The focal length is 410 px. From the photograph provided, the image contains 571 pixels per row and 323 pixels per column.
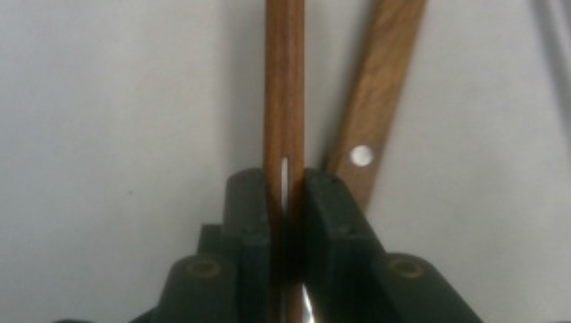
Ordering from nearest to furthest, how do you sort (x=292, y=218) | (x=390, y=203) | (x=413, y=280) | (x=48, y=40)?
1. (x=413, y=280)
2. (x=292, y=218)
3. (x=48, y=40)
4. (x=390, y=203)

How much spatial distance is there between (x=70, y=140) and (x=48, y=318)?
50 millimetres

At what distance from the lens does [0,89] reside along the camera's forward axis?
108mm

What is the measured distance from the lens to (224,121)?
0.405ft

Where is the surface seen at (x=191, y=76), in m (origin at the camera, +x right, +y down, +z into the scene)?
(-0.028, -0.026, 0.123)

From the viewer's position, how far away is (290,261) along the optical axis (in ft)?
0.299

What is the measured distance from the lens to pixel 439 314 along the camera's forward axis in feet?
0.190

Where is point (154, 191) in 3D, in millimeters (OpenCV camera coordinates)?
(-38, 9, 116)

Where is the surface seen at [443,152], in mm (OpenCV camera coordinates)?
(52, -3, 141)

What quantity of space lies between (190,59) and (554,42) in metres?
0.129

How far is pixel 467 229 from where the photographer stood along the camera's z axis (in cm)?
14.0

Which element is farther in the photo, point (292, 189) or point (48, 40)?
point (48, 40)

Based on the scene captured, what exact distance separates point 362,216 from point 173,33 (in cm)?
8.2

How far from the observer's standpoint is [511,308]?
0.141 metres

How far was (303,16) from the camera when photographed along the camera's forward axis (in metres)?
0.095

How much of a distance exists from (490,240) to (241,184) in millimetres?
94

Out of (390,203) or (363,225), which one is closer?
(363,225)

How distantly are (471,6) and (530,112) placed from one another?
0.042 m

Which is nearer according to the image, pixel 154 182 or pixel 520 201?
pixel 154 182

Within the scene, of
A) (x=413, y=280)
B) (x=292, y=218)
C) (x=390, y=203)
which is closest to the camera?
(x=413, y=280)

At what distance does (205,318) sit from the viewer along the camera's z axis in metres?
0.054

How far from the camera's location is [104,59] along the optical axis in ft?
0.382

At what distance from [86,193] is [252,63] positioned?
63 millimetres
